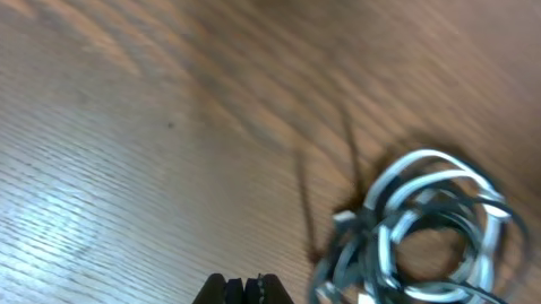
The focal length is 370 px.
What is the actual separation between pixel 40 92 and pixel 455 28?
268 mm

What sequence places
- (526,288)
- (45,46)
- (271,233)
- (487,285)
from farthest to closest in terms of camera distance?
(526,288) → (487,285) → (271,233) → (45,46)

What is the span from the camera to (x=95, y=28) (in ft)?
0.64

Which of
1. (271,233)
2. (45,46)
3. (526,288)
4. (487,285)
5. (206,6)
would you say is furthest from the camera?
(526,288)

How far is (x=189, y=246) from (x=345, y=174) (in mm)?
115

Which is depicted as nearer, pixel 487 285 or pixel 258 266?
pixel 258 266

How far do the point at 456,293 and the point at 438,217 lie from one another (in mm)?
65

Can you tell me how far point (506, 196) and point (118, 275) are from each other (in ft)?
0.97

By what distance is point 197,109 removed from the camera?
0.716ft

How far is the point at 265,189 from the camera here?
0.24 meters

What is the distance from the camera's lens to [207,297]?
77mm

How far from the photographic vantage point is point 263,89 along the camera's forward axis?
0.752ft

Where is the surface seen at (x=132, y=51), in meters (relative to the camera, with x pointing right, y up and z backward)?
(-0.078, 0.057, -0.203)

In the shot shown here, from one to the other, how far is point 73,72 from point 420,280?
0.924ft

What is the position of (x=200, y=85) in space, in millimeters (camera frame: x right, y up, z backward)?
(-42, 39, -217)

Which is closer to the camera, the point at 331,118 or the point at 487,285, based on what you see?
the point at 331,118

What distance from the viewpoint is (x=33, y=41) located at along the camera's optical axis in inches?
7.35

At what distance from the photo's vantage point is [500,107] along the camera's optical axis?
28.8 centimetres

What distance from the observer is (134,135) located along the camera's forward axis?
8.23 inches

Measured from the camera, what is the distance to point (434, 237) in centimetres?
28.7

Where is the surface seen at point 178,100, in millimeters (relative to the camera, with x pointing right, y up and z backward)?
(-55, 31, -214)

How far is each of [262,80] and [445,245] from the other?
19.3cm
